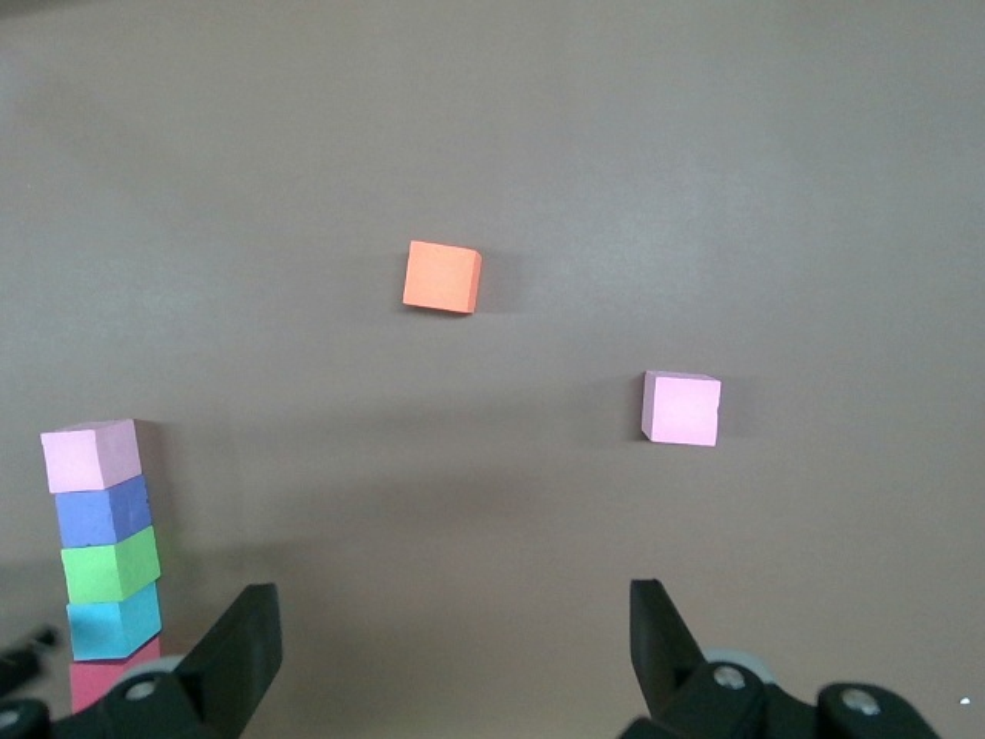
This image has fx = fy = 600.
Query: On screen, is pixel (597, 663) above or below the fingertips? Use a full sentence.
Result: In the picture, pixel (597, 663) is below the fingertips.
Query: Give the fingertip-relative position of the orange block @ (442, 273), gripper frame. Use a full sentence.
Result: For the tool tip to get to the orange block @ (442, 273), move it 4cm left, 11cm up and 41cm forward.
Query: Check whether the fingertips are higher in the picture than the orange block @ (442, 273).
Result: No.
